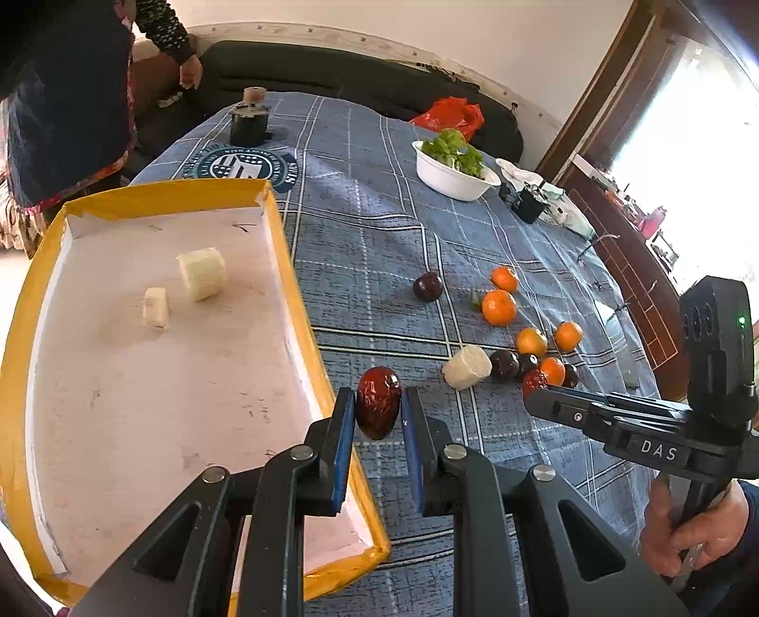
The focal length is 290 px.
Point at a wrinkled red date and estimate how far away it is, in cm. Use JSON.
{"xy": [376, 418], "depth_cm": 11.5}
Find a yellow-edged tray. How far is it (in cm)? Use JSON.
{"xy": [285, 266], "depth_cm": 20.1}
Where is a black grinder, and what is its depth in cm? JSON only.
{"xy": [249, 124], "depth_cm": 32.2}
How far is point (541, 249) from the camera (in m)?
0.43
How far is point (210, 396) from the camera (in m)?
0.16
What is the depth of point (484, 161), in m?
0.59
